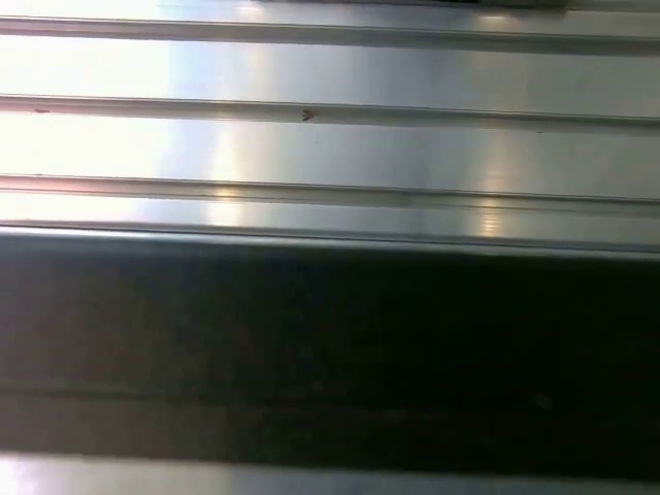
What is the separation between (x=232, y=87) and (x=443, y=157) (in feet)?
0.355

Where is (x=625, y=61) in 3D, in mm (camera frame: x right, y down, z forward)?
(144, -92, 195)

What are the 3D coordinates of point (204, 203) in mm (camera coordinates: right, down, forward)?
(-60, -24, 199)

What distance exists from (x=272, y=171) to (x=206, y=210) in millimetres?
37

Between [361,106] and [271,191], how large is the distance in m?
0.060

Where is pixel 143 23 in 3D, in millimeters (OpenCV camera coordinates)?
(-91, -114, 201)

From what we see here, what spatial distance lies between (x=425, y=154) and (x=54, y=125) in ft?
0.602

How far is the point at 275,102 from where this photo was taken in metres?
0.199

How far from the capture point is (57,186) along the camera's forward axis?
0.200 meters

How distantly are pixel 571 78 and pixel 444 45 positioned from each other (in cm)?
6.3

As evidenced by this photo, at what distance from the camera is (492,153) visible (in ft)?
0.644

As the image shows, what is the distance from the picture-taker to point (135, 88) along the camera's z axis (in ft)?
0.655

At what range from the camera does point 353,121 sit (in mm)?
199

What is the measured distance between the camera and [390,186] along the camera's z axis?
19.7cm

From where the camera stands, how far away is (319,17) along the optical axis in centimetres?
20.0

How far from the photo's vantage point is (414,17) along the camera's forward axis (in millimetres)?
198

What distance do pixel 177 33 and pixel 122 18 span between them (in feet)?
0.094

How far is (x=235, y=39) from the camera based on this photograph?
0.658 feet
